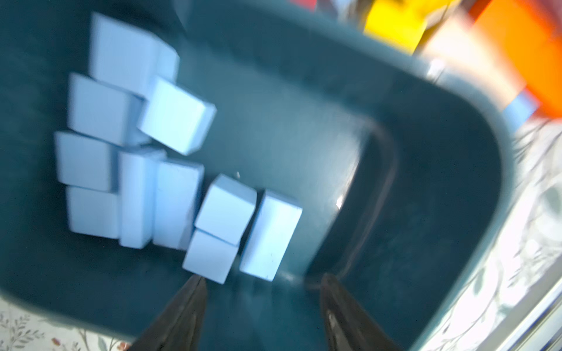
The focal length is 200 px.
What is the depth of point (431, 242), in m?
0.109
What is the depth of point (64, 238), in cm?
12.1
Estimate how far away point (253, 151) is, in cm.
14.0
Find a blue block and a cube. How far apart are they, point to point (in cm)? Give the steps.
Blue block: at (86, 157), depth ≈ 11.1 cm
Cube: at (229, 202), depth ≈ 11.8 cm
Offset in the image plane ≈ 8.3 cm
Depth offset = 11.8 − 11.1 = 0.7 cm
Straight-line distance = √(offset in the image plane² + depth offset²) = √(8.3² + 0.7²) = 8.3 cm
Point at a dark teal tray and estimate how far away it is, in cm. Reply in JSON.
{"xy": [336, 122], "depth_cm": 13.4}
